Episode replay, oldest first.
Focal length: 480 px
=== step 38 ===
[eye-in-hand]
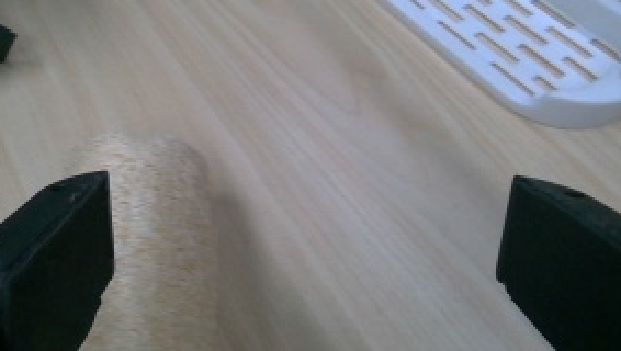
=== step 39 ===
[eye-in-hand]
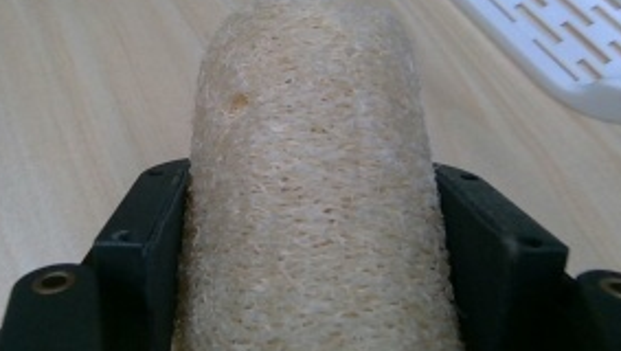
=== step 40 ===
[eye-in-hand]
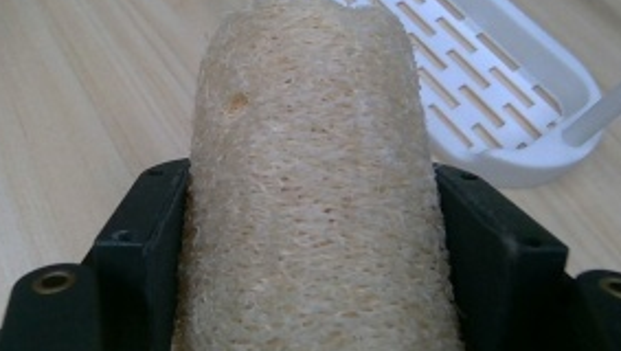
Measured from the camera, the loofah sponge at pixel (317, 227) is 2.9 in away.
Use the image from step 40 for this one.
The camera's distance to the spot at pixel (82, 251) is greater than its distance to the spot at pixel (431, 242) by 2.5 in.
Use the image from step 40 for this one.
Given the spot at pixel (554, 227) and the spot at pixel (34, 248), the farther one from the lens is the spot at pixel (554, 227).
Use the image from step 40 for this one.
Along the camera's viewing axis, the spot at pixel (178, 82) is 7.0 in out.
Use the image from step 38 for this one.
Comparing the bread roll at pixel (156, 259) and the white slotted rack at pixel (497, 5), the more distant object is the white slotted rack.
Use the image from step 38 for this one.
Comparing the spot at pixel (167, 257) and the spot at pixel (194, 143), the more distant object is the spot at pixel (194, 143).
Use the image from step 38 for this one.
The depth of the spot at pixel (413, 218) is 7.0 in.
